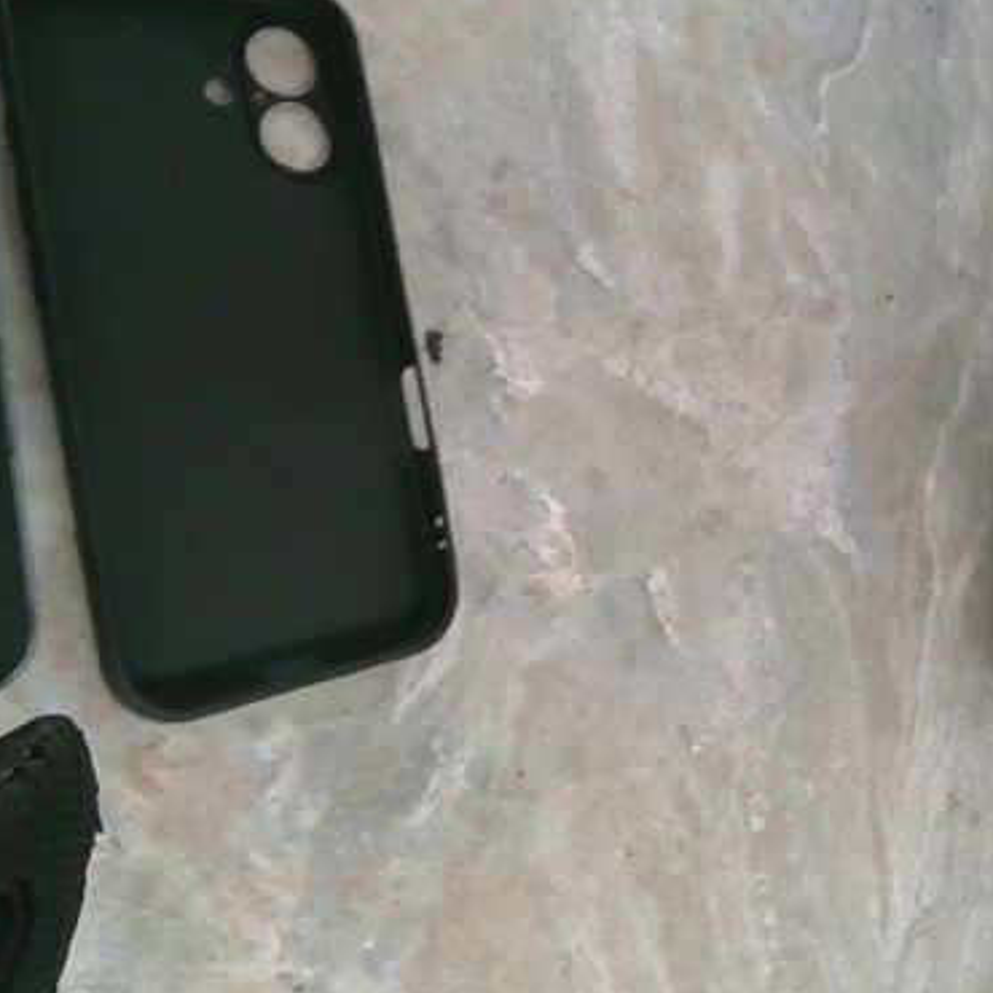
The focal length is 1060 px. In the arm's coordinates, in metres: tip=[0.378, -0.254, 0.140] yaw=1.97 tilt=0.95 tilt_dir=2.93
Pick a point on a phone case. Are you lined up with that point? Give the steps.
Phone case: at (258, 497)
Where the gripper would land, going straight down: (151, 722)
Offset right in the picture ≈ 0.019 m
Offset up in the picture ≈ 0.044 m
Picture right, in the arm's axes = (cos(yaw), sin(yaw)) = (cos(1.97), sin(1.97)) = (-0.389, 0.921)
Picture up, in the arm's axes = (-sin(yaw), cos(yaw)) = (-0.921, -0.389)
Move = offset right × picture right + offset up × picture up = 0.019 × (-0.389, 0.921) + 0.044 × (-0.921, -0.389) = (-0.048, 0.000) m
New position = tip + move = (0.378, -0.254) + (-0.048, 0.000) = (0.330, -0.254) m
Distance to move = √((-0.048)² + 0.000²) = 0.048 m
Lined up (within 0.02 m)? 0.048 ≥ 0.02, so no
